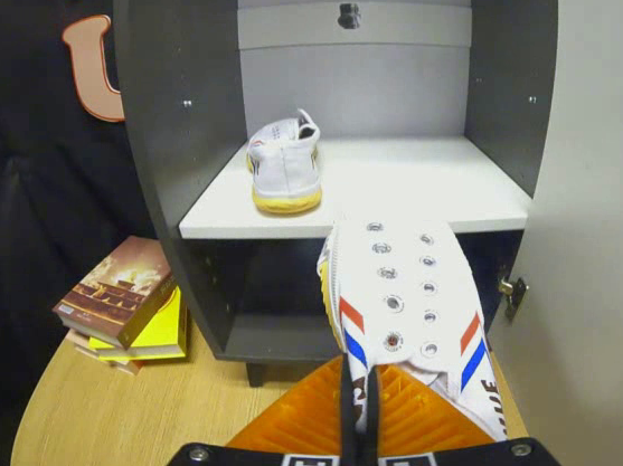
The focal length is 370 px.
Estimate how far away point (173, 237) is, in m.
0.310
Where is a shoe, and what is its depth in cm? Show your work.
Location: (284, 169)
Edges: (247, 162), (317, 161)
Size in pixels = sqrt((317 - 247)^2 + (162 - 161)^2) = 70 px
Actual size: about 6.2 cm
Depth = focal length * actual size / size in pixels = 370 * 6.2 / 70 = 32.8 cm
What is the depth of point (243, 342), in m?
0.408
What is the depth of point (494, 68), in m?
0.415
